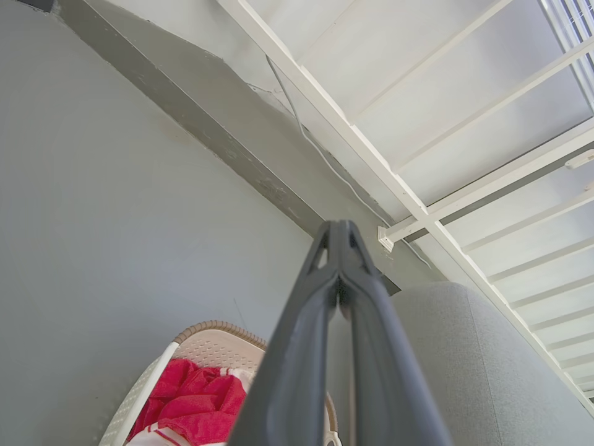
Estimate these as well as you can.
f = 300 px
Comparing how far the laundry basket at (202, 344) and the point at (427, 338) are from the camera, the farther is the point at (427, 338).
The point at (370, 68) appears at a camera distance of 88 centimetres.
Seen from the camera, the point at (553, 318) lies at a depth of 110 centimetres.
